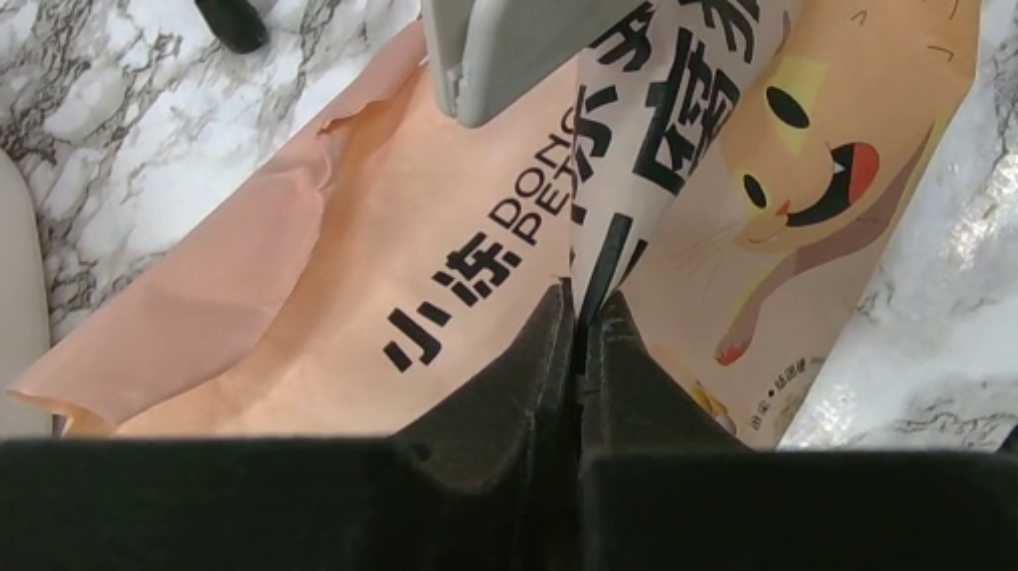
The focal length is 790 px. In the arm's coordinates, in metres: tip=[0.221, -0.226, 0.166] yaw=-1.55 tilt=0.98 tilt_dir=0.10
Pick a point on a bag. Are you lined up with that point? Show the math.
Bag: pixel (721, 165)
Going straight down, the gripper lands at: (648, 296)
Error right in the image ≈ 0.026 m
Error up in the image ≈ 0.029 m
Image right, in the arm's axes = (cos(yaw), sin(yaw)) = (cos(-1.55), sin(-1.55)) = (0.021, -1.000)
Image up, in the arm's axes = (-sin(yaw), cos(yaw)) = (1.000, 0.021)
Move = error right × image right + error up × image up = 0.026 × (0.021, -1.000) + 0.029 × (1.000, 0.021) = (0.030, -0.025) m
New position = tip + move = (0.221, -0.226) + (0.030, -0.025) = (0.251, -0.251) m
Length of the move = √(0.030² + (-0.025)²) = 0.039 m
Lined up (within 0.02 m)? 0.039 ≥ 0.02, so no
